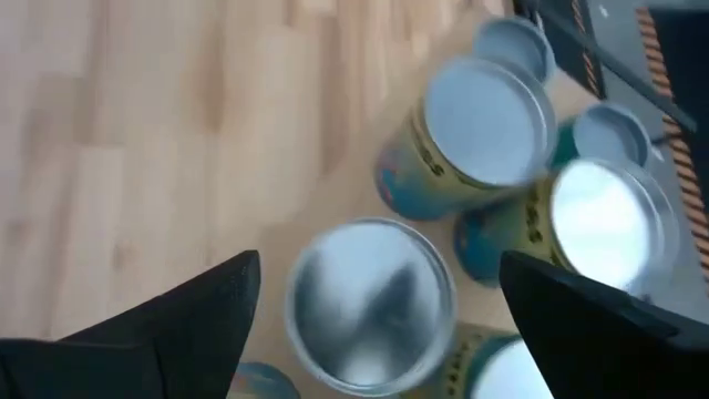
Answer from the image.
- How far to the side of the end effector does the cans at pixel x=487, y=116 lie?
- right 0.053 metres
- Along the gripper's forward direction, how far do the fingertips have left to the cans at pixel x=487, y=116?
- approximately 0.079 metres
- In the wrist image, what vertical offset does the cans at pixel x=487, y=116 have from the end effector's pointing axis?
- up 0.034 metres
